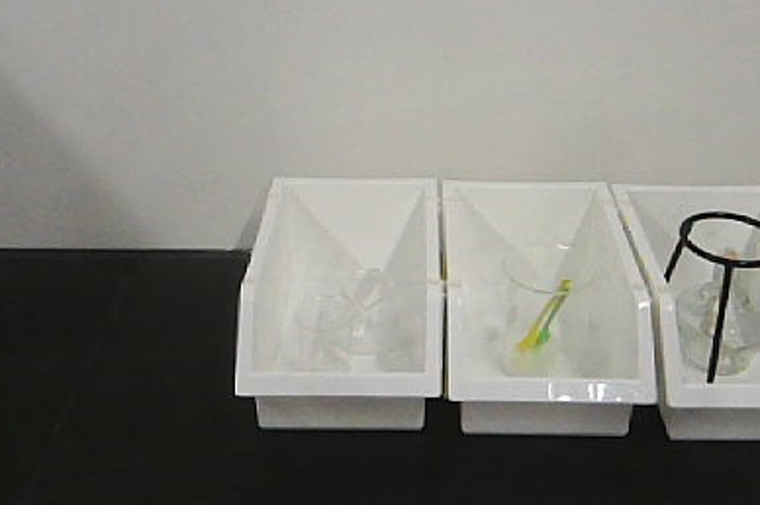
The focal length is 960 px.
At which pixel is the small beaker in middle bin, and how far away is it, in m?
(531, 273), 0.905 m
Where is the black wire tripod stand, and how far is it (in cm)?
(682, 245), 89.0 cm
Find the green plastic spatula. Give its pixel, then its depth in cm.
(541, 331), 83.1 cm
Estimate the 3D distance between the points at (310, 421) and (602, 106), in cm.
40.5
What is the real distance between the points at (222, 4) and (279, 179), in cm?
18.4
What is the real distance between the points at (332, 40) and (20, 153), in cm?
33.9
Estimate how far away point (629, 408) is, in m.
0.724
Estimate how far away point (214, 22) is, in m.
0.899
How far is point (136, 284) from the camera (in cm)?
95.0
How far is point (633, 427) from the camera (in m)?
0.749
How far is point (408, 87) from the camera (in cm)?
92.9
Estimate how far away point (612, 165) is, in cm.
95.3
